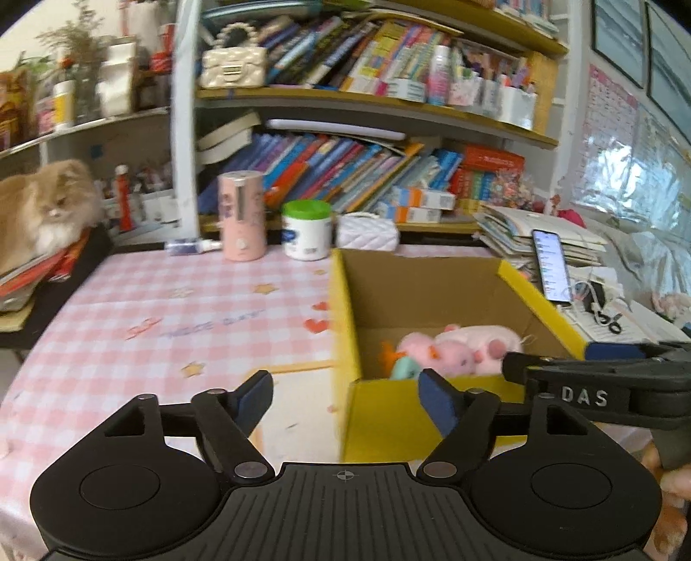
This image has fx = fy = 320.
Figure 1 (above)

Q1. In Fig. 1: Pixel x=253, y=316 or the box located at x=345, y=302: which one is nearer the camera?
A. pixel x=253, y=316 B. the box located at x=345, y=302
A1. B

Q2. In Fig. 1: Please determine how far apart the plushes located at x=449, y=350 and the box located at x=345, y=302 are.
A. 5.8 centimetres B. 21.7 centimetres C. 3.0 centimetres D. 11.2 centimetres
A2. D

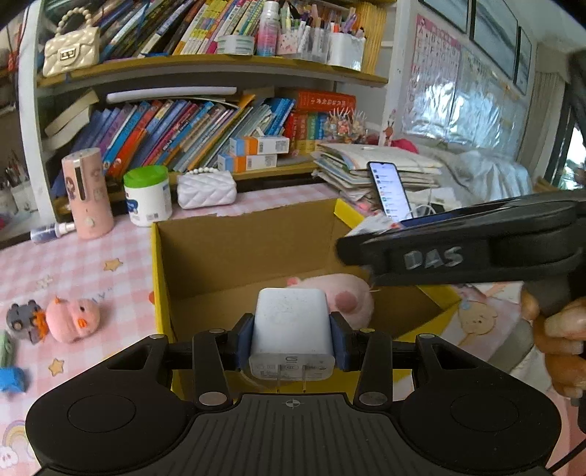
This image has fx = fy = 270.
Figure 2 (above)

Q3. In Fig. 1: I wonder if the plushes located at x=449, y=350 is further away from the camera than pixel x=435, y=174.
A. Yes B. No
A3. B

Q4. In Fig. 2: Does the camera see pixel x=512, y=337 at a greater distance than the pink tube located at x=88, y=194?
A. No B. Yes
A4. A

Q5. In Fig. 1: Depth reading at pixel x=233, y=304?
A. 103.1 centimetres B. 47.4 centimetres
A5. B

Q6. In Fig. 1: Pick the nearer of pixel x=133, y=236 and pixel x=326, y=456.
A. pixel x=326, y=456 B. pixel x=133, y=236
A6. A

